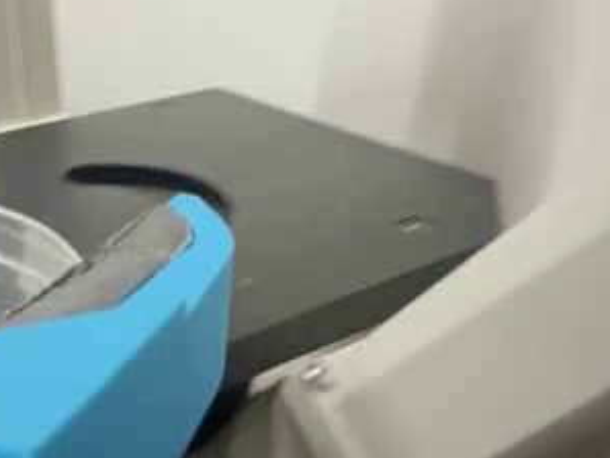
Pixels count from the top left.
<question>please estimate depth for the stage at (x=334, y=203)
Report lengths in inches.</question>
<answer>approximately 11.4 inches</answer>
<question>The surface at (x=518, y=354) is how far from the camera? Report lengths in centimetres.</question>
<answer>approximately 17.6 centimetres</answer>
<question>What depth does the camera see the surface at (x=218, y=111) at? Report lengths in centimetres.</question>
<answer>approximately 37.6 centimetres</answer>
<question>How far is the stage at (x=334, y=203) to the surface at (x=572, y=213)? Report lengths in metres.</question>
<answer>approximately 0.127 metres</answer>
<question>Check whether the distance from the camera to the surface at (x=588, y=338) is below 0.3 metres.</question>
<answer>yes</answer>
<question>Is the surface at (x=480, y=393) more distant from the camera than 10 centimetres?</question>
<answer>yes</answer>
